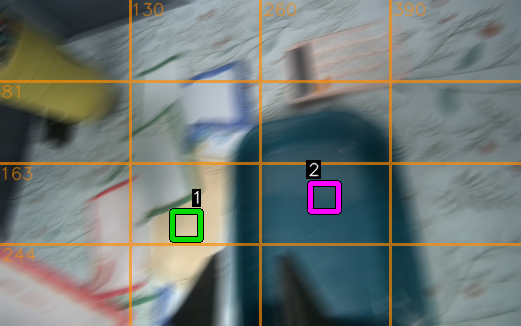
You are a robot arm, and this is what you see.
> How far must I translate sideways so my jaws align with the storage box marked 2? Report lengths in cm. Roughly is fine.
right by 9cm
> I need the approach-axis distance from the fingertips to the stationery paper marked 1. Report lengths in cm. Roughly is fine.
15cm
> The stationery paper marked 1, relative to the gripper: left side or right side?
left
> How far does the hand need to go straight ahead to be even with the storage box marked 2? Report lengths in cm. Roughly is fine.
13cm
